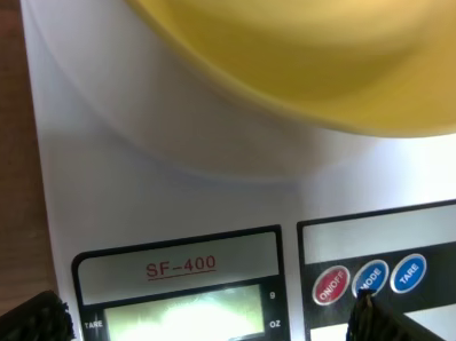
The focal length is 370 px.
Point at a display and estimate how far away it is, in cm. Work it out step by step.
Position in the image: (162, 330)
Opposite edges: (110, 338), (262, 313)
Apparent span = √((262 - 110)² + (338 - 313)²) = 154 px
True span ≈ 5.1 cm
Distance from the camera = focal length · true span / apparent span = 370 · 5.1 / 154 = 12.3 cm
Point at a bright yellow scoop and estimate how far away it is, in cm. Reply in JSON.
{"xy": [371, 57], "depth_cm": 10.6}
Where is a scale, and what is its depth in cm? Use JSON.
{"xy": [234, 214], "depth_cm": 12.1}
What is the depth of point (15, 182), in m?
0.135
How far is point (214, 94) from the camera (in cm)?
10.8
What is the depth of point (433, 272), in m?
0.133
